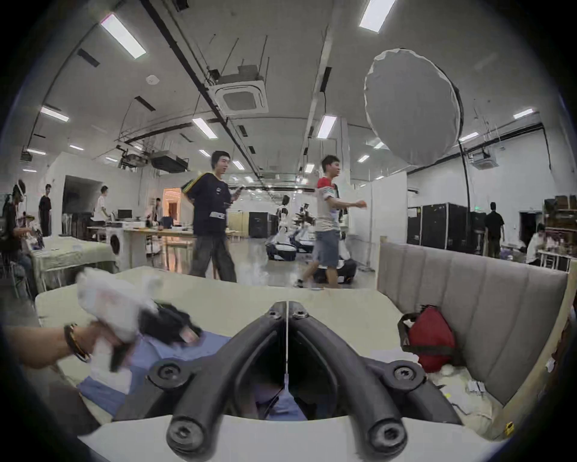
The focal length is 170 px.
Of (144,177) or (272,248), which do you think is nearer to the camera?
(272,248)

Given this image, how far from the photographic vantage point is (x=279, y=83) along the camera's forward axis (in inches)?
145.42

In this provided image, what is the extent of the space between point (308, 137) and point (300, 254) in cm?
470.4

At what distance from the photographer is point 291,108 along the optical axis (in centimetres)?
495.5

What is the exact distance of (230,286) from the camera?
1078mm

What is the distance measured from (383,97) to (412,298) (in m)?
1.328

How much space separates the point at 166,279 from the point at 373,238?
3.300 meters

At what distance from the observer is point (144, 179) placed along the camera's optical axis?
5.598 m

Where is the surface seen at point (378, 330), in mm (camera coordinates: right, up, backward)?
(379, -414, -574)

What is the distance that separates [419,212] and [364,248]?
1.975 m

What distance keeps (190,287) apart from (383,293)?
1.252 metres

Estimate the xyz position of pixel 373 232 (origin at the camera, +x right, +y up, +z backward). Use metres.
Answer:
(1.677, -0.032, -3.086)

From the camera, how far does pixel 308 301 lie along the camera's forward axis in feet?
2.985

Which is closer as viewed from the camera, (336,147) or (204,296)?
(204,296)

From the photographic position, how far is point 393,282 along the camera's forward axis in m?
0.825

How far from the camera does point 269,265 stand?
11.966 ft

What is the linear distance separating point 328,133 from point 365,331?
4.839m

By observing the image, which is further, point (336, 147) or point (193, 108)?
point (336, 147)

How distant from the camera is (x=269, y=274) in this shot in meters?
3.010

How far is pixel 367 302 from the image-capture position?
853 millimetres

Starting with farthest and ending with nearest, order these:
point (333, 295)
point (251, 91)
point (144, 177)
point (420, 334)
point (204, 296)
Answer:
point (144, 177), point (251, 91), point (333, 295), point (204, 296), point (420, 334)

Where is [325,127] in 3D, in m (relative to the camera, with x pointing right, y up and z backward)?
(0.956, 2.719, -3.889)

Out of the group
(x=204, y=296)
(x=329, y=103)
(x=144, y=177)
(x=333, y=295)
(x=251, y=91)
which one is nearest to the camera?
(x=204, y=296)
